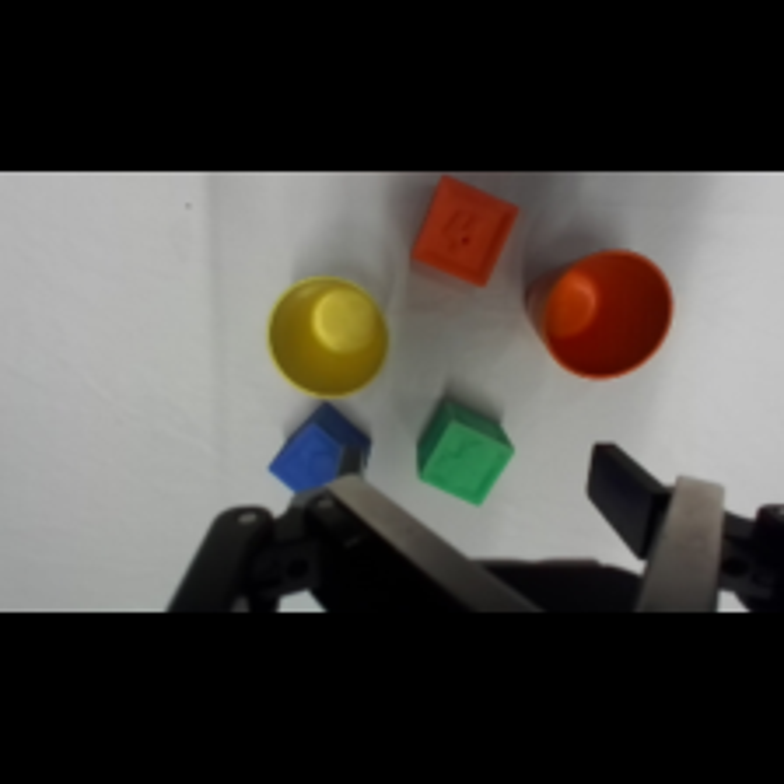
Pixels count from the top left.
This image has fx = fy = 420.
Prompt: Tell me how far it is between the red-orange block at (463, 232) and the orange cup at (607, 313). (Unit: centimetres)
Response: Somewhere around 13 cm.

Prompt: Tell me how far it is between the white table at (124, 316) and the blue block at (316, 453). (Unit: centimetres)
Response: Somewhere around 20 cm.

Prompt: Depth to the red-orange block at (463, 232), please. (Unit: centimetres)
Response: The red-orange block at (463, 232) sits about 28 cm away.

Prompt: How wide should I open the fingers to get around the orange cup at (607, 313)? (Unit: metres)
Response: About 0.10 m.

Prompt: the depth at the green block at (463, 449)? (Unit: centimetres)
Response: The green block at (463, 449) sits about 32 cm away.

